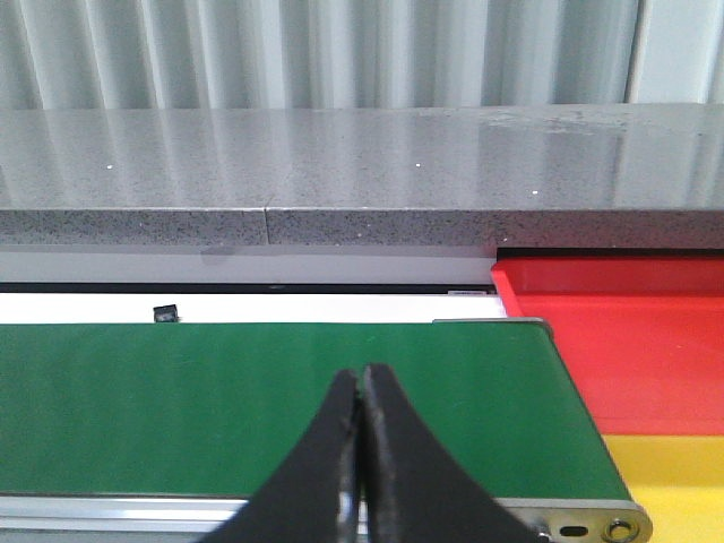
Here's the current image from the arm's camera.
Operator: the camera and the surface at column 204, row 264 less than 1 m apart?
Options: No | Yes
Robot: Yes
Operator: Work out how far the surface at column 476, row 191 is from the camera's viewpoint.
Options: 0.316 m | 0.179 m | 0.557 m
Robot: 0.557 m
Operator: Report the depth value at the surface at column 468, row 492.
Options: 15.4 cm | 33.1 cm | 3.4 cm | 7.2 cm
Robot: 7.2 cm
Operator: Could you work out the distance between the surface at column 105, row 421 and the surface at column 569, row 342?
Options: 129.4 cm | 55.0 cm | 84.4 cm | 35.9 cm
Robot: 35.9 cm
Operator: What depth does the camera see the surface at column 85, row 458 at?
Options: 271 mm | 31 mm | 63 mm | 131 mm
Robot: 271 mm
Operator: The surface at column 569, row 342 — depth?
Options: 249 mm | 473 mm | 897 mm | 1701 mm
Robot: 473 mm
